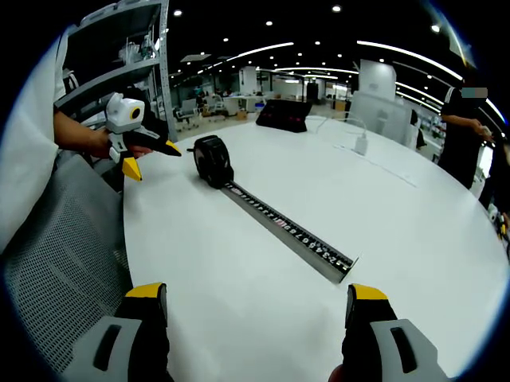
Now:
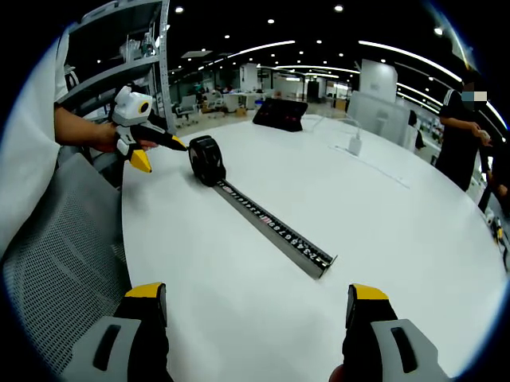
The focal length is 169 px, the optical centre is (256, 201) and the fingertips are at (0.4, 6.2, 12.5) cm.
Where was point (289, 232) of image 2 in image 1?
[306, 235]
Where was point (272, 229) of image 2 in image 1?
[287, 232]
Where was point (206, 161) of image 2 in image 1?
[213, 162]
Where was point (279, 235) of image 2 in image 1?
[295, 238]
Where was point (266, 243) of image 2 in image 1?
[280, 245]
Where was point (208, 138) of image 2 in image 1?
[214, 138]
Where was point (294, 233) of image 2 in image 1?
[311, 236]
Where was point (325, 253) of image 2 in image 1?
[344, 257]
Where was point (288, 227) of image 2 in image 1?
[305, 230]
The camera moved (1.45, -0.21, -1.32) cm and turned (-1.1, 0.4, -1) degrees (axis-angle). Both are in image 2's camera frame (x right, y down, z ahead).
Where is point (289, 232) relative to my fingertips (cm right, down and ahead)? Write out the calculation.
Same point in image 1: (306, 235)
Lens distortion: small
Without the rotation = (306, 235) rotated by (1.1, -0.4, 1) degrees = (304, 232)
Shift in x = 304 - 289 = 15 px
Pixels from centre = 304 - 256 = 48 px
Depth = (focal length * move right - pixels from centre * move ahead) / shift = (169 * 1.45 - 48 * (-1.32)) / 15 = (245.05 - (-63.36)) / 15 = 308.41 / 15 = 20.6 cm
Right of the camera ≈ 4.1 cm
Down from the camera ≈ 3.9 cm
Offset = (right, down, depth) - fingertips = (4.1, 3.9, 20.6) - (0.4, 6.2, 12.5) = (3.7, -2.3, 8.1) cm
Between the fingers? no
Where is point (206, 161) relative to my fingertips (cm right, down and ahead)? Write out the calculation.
Same point in image 1: (213, 162)
Lens distortion: small
Without the rotation = (213, 162) rotated by (1.1, -0.4, 1) degrees = (212, 158)
Shift in x = 212 - 206 = 6 px, too small to triangulate
Depth by eye ≈ 28.9 cm
Right of the camera ≈ -9.0 cm
Down from the camera ≈ -7.1 cm
Offset = (right, down, depth) - fingertips = (-9.0, -7.1, 28.9) - (0.4, 6.2, 12.5) = (-9.4, -13.3, 16.4) cm
Between the fingers? no
